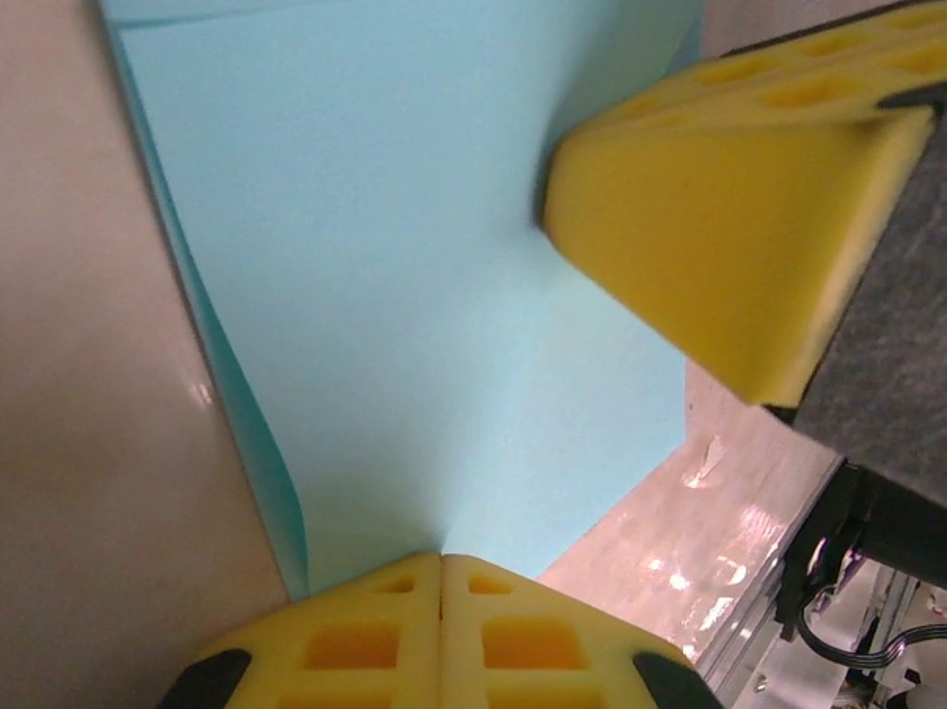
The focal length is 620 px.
fingers to the blue paper at pixel (460,399) how far
Answer in m.
=> The blue paper at pixel (460,399) is located 0.030 m from the end effector's fingertips.
